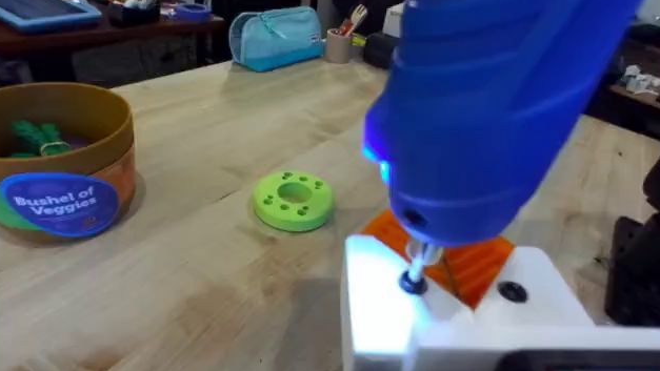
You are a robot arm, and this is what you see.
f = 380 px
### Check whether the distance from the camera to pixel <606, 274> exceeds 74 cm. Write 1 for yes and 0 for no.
0

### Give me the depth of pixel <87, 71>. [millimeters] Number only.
2398

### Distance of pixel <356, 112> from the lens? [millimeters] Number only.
676

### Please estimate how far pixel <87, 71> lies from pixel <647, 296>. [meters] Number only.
2.844

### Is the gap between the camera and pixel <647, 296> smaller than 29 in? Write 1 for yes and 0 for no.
1

